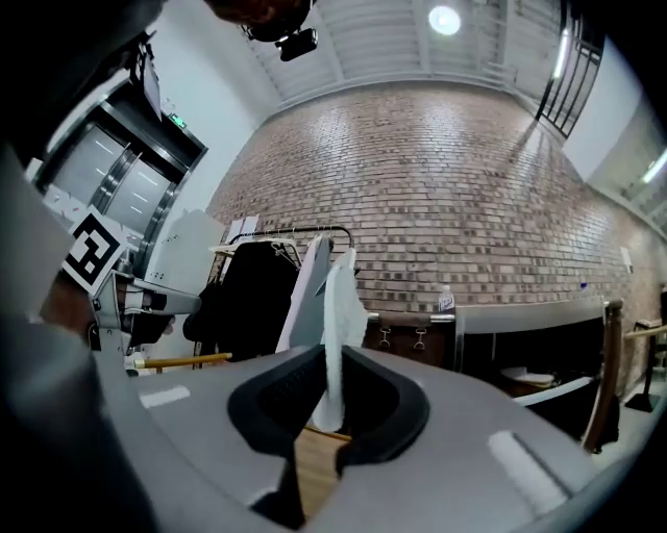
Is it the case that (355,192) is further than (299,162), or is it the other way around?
(299,162)

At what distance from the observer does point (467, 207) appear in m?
0.876

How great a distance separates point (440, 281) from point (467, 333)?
21.11 inches

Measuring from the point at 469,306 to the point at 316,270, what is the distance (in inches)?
19.65

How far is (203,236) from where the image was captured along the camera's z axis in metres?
1.366

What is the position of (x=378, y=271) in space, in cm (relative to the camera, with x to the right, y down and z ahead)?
(26.4, 3.8, 93.7)

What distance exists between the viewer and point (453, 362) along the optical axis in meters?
0.325

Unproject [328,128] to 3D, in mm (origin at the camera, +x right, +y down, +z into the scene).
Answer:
(-90, -1864, 1750)

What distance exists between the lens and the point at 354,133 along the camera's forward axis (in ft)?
4.994

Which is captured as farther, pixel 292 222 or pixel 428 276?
pixel 292 222

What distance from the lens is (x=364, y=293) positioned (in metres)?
0.923

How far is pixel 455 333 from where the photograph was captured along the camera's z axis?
0.347m

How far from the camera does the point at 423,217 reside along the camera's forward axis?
0.958 meters

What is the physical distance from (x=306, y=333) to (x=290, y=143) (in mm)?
2494

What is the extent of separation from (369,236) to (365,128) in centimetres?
152.2

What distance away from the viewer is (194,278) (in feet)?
4.254

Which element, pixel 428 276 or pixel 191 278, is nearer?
pixel 428 276
